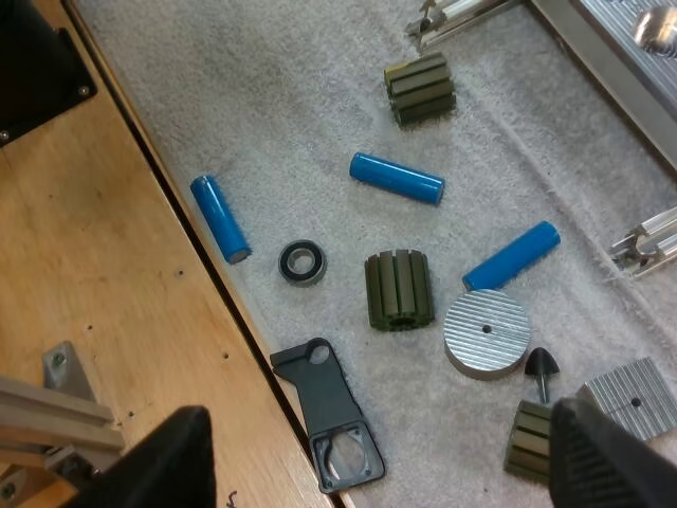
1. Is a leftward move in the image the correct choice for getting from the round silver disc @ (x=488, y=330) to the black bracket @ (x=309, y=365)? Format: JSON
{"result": "yes"}
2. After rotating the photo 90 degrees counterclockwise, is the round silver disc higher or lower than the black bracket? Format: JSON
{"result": "higher"}
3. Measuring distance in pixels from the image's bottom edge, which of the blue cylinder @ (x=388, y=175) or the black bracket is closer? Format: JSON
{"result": "the black bracket"}
